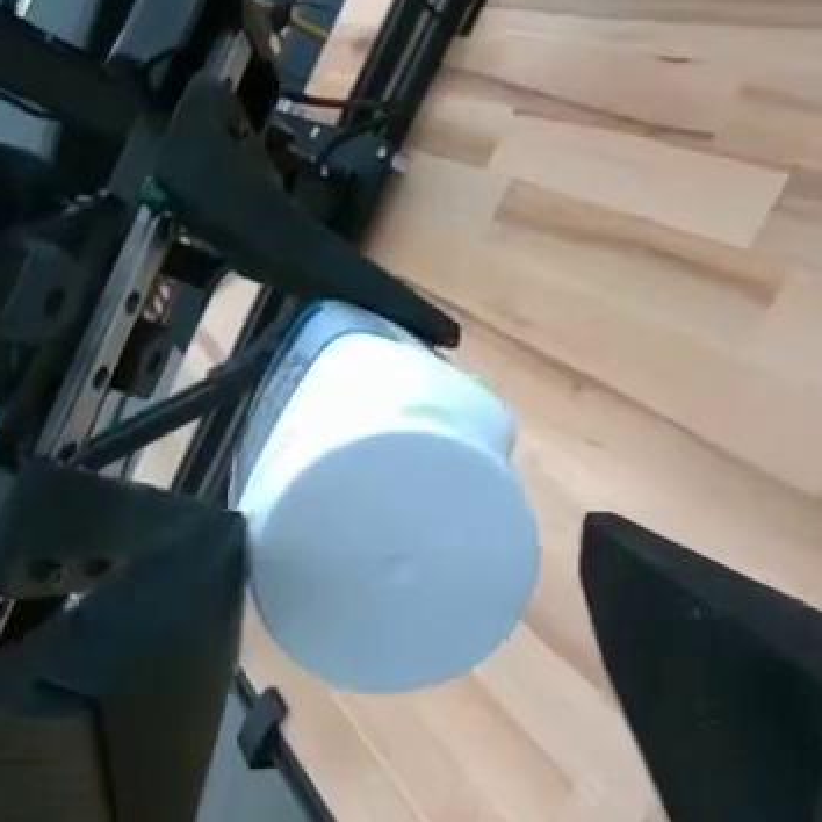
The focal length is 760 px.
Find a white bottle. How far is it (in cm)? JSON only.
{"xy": [375, 488], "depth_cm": 10.2}
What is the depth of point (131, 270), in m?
0.179
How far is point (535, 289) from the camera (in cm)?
47.6
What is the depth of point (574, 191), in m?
0.471
